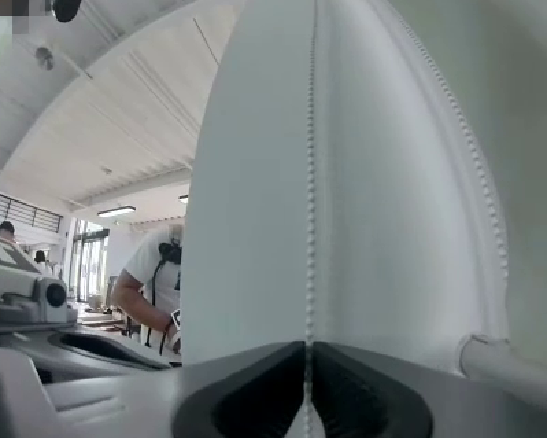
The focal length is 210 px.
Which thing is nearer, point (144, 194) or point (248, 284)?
point (248, 284)

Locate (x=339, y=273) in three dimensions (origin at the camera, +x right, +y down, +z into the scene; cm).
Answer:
(3.8, 3.2, 11.2)

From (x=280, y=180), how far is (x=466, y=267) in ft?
0.42

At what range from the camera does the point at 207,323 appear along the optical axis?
0.12m

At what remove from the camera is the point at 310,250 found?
0.395 ft

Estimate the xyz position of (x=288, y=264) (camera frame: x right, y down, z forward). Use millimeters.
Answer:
(8, 26, 115)

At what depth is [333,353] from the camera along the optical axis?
79mm

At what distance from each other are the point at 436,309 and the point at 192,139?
2.91m

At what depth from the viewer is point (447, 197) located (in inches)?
4.14

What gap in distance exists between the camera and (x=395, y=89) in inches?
5.42

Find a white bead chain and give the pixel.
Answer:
[310, 172]

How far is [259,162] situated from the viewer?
0.14m

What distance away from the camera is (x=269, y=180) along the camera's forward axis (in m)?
0.13

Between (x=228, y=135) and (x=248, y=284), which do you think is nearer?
(x=248, y=284)

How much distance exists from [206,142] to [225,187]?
0.05 metres

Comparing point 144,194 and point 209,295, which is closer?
point 209,295

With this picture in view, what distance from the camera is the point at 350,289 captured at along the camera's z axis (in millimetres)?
108

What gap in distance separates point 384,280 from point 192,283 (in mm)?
118
